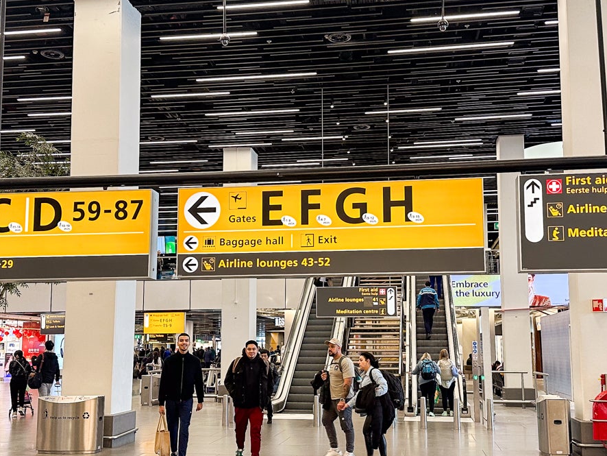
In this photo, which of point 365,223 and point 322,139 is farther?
point 322,139

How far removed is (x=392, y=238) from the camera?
615 centimetres

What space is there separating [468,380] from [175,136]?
46.0 ft

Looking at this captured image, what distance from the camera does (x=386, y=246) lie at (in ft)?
20.2

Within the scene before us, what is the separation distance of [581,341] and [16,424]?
37.3 ft

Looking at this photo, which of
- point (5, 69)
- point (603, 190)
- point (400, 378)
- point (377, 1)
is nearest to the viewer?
point (603, 190)

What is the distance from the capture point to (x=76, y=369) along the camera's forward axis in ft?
35.7

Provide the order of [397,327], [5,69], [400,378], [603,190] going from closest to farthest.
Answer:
[603,190]
[5,69]
[400,378]
[397,327]

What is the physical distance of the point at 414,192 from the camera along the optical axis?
617cm

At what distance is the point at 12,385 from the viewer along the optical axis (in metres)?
17.7

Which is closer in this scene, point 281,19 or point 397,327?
point 281,19

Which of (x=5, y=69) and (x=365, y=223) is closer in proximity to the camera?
(x=365, y=223)

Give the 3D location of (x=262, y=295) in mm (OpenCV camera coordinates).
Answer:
(-1474, 2438, 26128)

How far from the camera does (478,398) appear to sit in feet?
50.8

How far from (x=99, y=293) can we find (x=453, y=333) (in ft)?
37.6

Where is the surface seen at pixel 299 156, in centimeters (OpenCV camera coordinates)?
(-14, -217, 2229)

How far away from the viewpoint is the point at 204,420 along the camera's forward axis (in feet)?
53.4

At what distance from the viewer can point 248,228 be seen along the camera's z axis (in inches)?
256

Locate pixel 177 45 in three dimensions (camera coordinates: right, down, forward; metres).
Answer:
(-2.30, -3.31, 13.32)

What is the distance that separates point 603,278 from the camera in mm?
10480

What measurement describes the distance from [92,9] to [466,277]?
16.3 m

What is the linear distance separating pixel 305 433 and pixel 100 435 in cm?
412

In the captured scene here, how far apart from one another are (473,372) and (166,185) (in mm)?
12806
